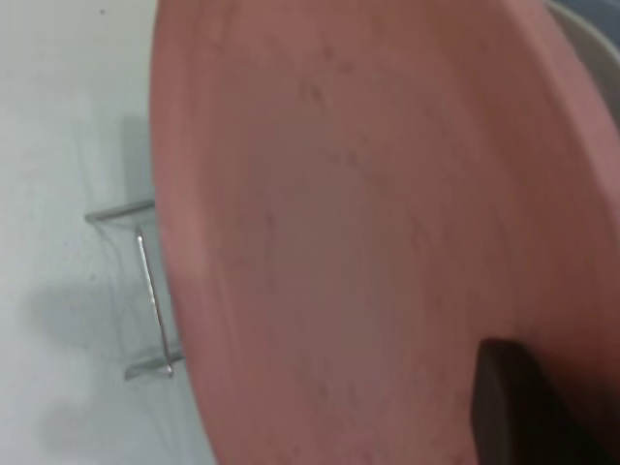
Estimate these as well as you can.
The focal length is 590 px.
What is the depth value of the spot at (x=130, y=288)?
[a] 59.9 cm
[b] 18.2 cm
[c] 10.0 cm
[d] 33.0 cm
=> d
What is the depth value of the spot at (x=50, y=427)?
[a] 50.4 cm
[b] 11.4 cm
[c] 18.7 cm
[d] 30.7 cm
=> d
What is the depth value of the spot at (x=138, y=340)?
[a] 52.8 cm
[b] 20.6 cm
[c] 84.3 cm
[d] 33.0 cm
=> d
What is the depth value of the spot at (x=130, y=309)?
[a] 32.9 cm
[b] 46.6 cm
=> a
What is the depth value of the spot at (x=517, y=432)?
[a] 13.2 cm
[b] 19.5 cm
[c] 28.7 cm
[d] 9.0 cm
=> d
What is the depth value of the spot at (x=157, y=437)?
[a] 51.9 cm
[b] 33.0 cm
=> b
